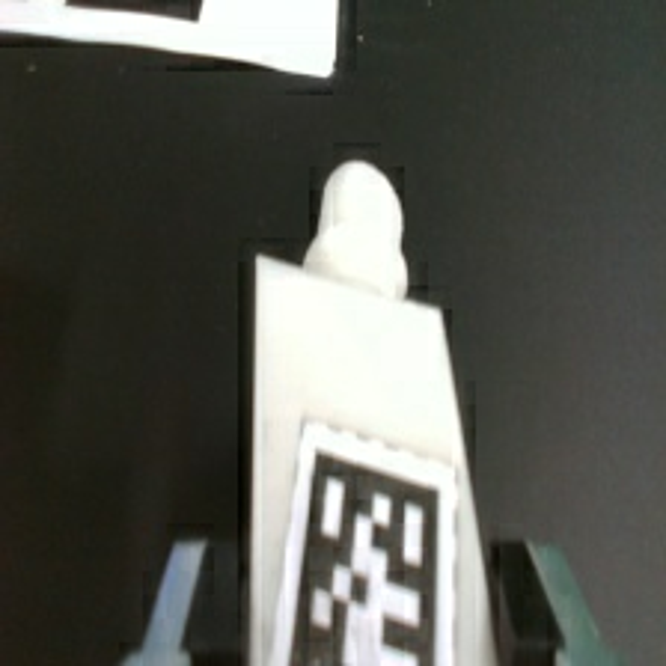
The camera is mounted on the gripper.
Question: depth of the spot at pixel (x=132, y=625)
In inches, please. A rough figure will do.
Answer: 4 in, roughly.

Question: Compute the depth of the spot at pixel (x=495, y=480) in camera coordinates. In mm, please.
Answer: Somewhere near 117 mm.

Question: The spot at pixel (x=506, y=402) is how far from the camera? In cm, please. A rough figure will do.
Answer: It's roughly 12 cm from the lens.

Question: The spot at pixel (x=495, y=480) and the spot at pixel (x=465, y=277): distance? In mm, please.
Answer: 37 mm

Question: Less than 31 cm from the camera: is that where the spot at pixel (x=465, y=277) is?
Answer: yes

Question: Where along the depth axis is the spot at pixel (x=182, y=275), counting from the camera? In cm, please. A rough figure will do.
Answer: 13 cm or so.

